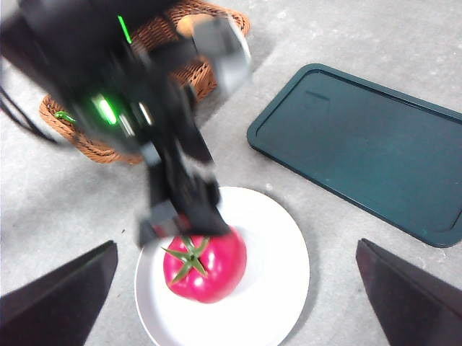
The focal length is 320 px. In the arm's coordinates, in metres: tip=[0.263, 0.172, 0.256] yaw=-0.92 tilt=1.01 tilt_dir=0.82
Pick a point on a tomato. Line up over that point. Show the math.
Tomato: pixel (204, 267)
Spot straight below the gripper: (298, 342)
Offset right in the image ≈ -0.073 m
Offset up in the image ≈ 0.054 m
Image right, in the arm's axes = (cos(yaw), sin(yaw)) = (cos(-0.92), sin(-0.92)) = (0.606, -0.796)
Image up, in the arm's axes = (-sin(yaw), cos(yaw)) = (0.796, 0.606)
Move = offset right · image right + offset up · image up = -0.073 · (0.606, -0.796) + 0.054 · (0.796, 0.606) = (-0.001, 0.091) m
Goal = tip + move = (0.263, 0.172) + (-0.001, 0.091) = (0.262, 0.263) m
Length of the move = √((-0.001)² + 0.091²) = 0.091 m
Lined up before the move (within 0.02 m)? 0.091 ≥ 0.02, so no
